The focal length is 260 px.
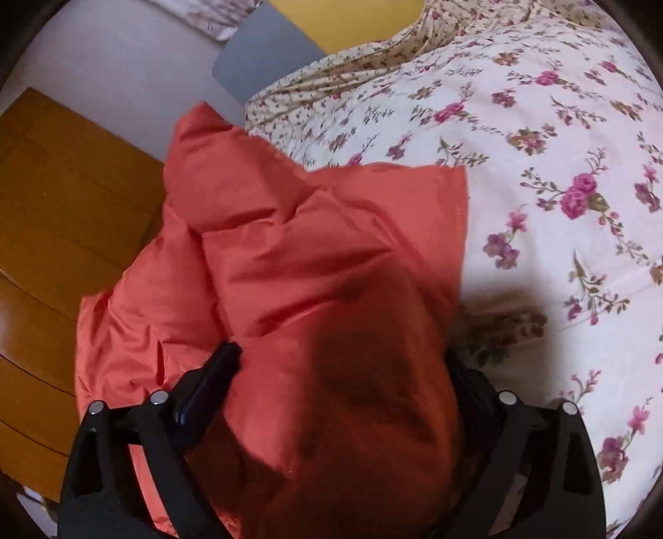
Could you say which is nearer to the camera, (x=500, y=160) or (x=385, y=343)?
(x=385, y=343)

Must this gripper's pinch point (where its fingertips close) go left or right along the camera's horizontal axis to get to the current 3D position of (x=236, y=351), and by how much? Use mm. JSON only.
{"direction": "left", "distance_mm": 41}

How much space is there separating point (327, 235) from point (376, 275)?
0.026 meters

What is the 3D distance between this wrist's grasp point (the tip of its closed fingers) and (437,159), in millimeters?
131

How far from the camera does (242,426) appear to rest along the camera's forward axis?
74 millimetres

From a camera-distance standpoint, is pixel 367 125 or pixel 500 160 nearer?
pixel 500 160

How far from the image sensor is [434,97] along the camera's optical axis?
165 mm

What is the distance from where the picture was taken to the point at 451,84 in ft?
0.507

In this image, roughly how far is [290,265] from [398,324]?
0.048 meters

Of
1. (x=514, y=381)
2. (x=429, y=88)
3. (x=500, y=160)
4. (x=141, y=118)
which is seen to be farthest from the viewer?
(x=141, y=118)

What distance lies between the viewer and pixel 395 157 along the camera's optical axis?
0.169m

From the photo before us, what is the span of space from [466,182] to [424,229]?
44mm

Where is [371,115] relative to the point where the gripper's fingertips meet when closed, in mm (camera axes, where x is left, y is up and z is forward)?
(-39, 201, 89)

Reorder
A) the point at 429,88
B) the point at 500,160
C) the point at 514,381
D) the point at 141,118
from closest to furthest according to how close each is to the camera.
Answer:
the point at 514,381 → the point at 500,160 → the point at 429,88 → the point at 141,118

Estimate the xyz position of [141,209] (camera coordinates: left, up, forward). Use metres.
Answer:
(1.121, 0.394, 1.139)

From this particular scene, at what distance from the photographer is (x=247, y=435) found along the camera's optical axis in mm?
71

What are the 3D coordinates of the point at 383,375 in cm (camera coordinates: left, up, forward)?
(-1.7, -3.2, 7.8)

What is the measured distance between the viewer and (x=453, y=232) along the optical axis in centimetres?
11.1

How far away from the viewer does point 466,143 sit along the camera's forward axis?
0.128 metres

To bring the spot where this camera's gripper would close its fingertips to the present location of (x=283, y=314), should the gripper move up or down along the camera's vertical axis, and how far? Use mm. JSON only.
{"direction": "up", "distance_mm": 21}

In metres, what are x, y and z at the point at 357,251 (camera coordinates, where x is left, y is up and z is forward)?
(-0.011, 0.010, 0.103)

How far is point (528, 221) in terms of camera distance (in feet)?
0.289

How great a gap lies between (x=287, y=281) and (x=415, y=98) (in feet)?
0.680

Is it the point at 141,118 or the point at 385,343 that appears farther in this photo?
the point at 141,118

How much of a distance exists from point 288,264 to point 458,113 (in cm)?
16.4

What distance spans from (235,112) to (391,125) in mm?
1242

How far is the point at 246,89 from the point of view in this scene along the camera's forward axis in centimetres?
69.8
